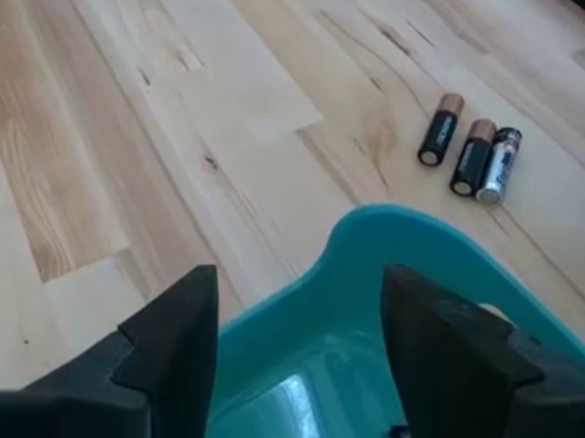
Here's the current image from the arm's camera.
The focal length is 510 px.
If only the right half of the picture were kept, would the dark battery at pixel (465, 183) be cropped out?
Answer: no
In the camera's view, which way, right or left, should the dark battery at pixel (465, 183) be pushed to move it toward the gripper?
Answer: left
